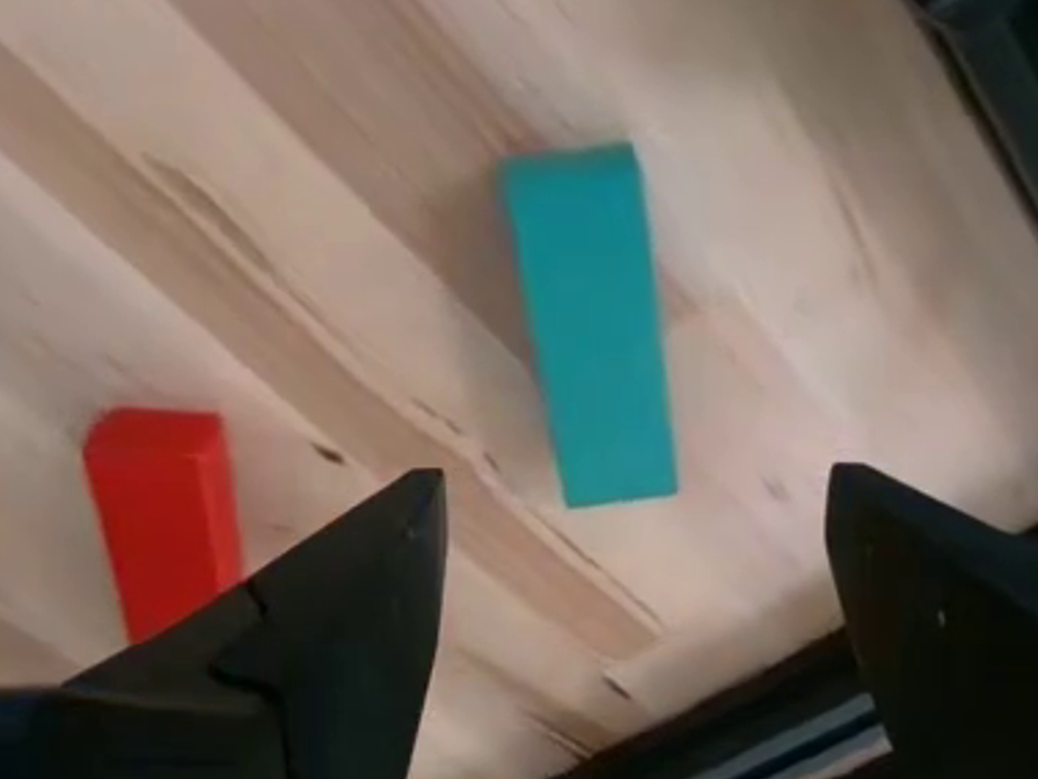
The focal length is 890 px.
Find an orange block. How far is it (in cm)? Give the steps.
Pixel: (155, 452)
Edge pixels: (107, 530), (232, 499)
Size in pixels = √((232 - 107)² + (530 - 499)²) = 129 px
Real size ≈ 2.6 cm
Depth = focal length · real size / size in pixels = 890 · 2.6 / 129 = 17.9 cm
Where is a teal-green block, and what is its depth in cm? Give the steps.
Pixel: (579, 213)
Edge pixels: (533, 334), (659, 316)
Size in pixels = √((659 - 533)² + (334 - 316)²) = 127 px
Real size ≈ 2.3 cm
Depth = focal length · real size / size in pixels = 890 · 2.3 / 127 = 16.1 cm
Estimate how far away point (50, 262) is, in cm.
17.1
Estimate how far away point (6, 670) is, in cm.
22.7
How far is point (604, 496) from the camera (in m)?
0.185
